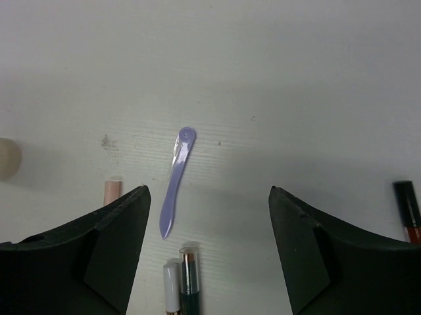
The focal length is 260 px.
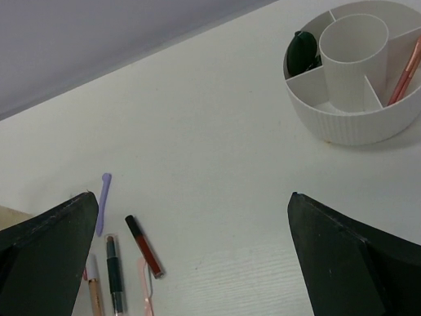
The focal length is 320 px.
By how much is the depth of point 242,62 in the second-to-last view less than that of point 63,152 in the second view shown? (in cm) 36.2
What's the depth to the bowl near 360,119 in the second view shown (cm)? 32.0
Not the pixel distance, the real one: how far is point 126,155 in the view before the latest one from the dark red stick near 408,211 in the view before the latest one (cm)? 25.5
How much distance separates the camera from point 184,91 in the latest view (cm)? 54.2
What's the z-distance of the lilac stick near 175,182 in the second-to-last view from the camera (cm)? 24.1
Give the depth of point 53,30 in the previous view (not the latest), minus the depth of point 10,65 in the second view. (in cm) -39.5
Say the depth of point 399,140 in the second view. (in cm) 37.9
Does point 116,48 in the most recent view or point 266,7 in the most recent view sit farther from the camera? point 116,48 in the most recent view
